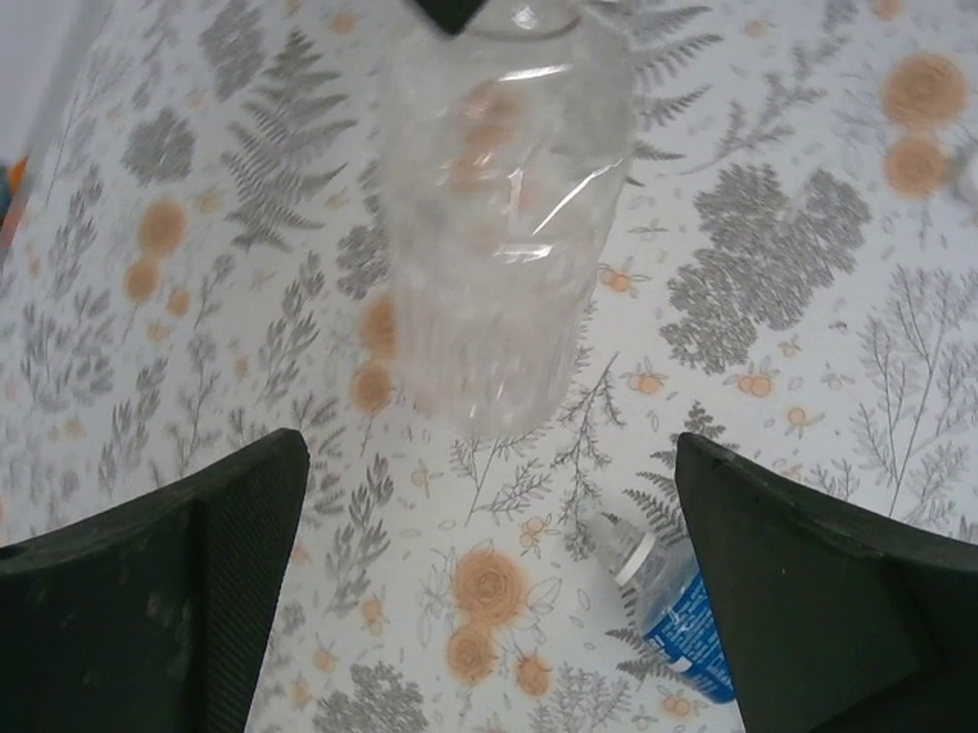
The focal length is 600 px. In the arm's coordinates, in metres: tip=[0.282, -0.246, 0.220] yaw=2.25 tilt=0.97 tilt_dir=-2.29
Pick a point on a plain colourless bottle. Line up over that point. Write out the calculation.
Plain colourless bottle: pixel (508, 115)
Going straight down, the gripper lands at: (580, 428)
Gap right in the picture ≈ -0.038 m
Gap up in the picture ≈ 0.189 m
Picture right, in the arm's axes = (cos(yaw), sin(yaw)) = (cos(2.25), sin(2.25)) = (-0.628, 0.778)
Picture up, in the arm's axes = (-sin(yaw), cos(yaw)) = (-0.778, -0.628)
Move = gap right × picture right + gap up × picture up = -0.038 × (-0.628, 0.778) + 0.189 × (-0.778, -0.628) = (-0.123, -0.148) m
Goal = tip + move = (0.282, -0.246) + (-0.123, -0.148) = (0.159, -0.394) m
Length of the move = √((-0.123)² + (-0.148)²) = 0.192 m
Lined up before the move (within 0.02 m)? 0.192 ≥ 0.02, so no
